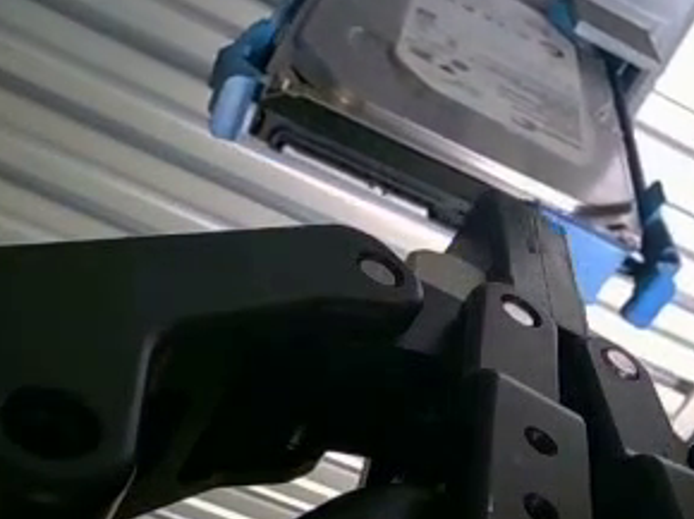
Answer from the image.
Tell me which of the spot at pixel (15, 333) and the spot at pixel (113, 144) sits nearer to the lens.
A) the spot at pixel (113, 144)
B) the spot at pixel (15, 333)
B
Which is closer to where the photo was taken from, the spot at pixel (472, 53) or the spot at pixel (266, 99)?
A) the spot at pixel (266, 99)
B) the spot at pixel (472, 53)
A
Looking at this photo, is the spot at pixel (13, 1) or the spot at pixel (362, 113) farther from where the picture was taken?
A) the spot at pixel (13, 1)
B) the spot at pixel (362, 113)
A
what's the real distance the spot at pixel (15, 333) to the spot at pixel (266, 99)
A) 14.0 cm
B) 25.4 cm
A
In this picture, how far from the camera is the spot at pixel (685, 300)?
A) 24.9 cm
B) 40.5 cm
B
